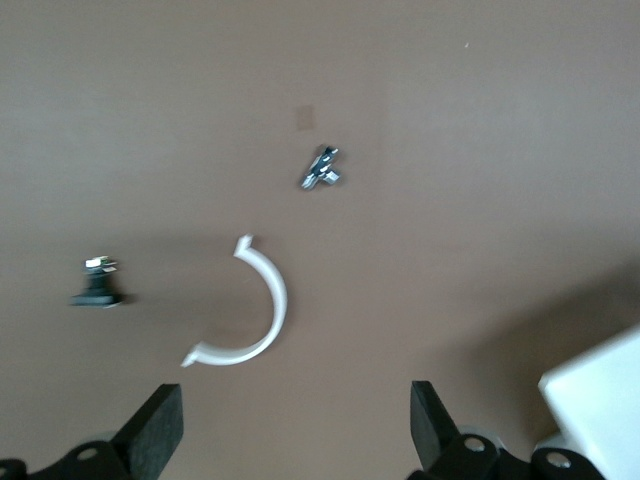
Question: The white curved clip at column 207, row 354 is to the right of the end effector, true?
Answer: No

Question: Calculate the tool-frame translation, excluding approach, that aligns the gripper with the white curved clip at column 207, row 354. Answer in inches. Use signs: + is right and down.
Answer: [-5.8, 4.6]

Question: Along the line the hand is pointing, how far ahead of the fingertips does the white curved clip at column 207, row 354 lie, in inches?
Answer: 13.8

